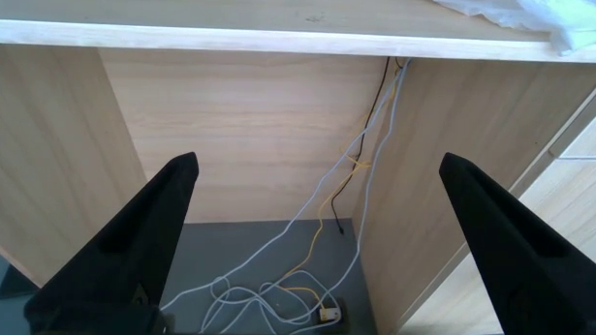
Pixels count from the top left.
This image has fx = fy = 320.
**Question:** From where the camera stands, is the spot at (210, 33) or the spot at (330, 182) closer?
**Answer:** spot at (210, 33)

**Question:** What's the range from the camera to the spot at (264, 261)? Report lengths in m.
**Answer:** 1.122

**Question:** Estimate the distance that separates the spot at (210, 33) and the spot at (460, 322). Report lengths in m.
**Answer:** 0.927

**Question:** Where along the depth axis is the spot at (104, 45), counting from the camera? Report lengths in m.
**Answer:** 0.261

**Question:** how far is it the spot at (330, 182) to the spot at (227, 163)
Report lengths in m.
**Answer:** 0.349

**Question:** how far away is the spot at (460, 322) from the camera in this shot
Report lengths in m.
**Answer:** 0.845

